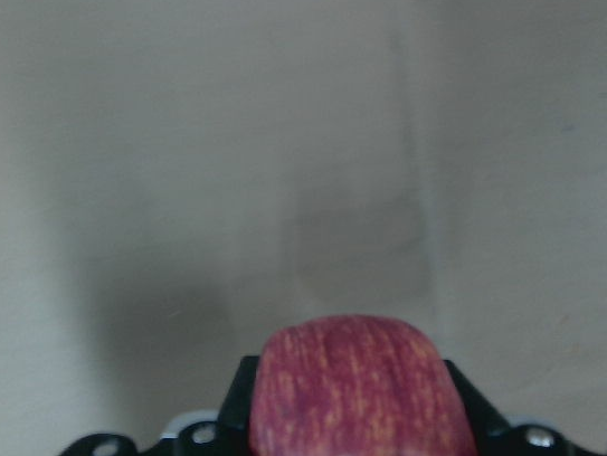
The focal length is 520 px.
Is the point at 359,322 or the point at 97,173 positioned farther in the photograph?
the point at 97,173

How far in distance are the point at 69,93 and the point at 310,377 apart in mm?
142

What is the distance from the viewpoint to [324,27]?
0.189 m

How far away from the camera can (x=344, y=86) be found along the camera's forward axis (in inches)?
7.60

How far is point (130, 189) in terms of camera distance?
0.199 meters

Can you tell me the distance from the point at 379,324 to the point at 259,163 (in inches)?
3.52

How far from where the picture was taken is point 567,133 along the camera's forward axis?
0.649 ft

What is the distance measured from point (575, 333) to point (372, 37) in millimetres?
143

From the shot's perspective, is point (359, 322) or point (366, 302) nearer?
point (359, 322)

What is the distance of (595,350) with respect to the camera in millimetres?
214

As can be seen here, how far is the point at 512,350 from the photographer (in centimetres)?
21.4

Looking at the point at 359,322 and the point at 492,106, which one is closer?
the point at 359,322

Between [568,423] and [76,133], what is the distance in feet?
0.755

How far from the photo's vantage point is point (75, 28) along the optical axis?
7.37 inches

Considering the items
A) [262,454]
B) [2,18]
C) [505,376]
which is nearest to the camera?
[262,454]

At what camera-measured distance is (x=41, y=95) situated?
192 mm

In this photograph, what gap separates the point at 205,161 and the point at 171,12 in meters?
0.055

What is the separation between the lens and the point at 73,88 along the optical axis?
191 mm

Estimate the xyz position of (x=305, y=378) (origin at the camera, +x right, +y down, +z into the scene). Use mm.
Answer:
(0, 34, 118)

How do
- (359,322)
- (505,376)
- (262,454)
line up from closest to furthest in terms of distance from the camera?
(262,454) → (359,322) → (505,376)

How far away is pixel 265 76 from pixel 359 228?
0.068m

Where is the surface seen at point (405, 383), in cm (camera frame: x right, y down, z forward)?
(2.2, 3.4, 11.5)

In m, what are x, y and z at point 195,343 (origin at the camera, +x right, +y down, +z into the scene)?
(-0.044, 0.047, 0.211)
